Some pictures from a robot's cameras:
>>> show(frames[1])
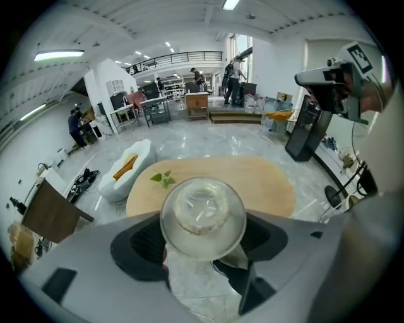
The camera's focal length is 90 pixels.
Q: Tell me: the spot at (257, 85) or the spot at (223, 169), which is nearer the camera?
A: the spot at (223, 169)
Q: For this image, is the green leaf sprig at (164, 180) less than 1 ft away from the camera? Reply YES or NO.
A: NO
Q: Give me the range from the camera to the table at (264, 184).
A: around 1.7 ft
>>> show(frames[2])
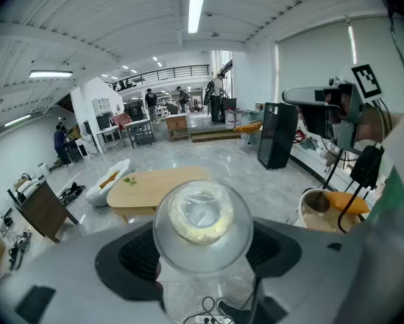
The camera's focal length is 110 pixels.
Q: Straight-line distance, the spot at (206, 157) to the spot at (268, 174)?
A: around 4.3 ft
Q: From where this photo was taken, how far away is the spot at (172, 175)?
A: around 3.6 ft
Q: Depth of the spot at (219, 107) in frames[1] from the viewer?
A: around 10.2 ft
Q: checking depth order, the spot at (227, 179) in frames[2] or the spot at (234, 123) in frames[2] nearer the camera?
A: the spot at (227, 179) in frames[2]
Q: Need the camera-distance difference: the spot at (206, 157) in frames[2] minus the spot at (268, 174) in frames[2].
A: around 2.3 ft
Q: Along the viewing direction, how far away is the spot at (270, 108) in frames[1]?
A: around 6.7 ft
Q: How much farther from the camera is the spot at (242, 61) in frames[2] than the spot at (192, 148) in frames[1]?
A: 4.6 ft
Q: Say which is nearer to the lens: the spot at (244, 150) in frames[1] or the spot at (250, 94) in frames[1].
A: the spot at (244, 150) in frames[1]
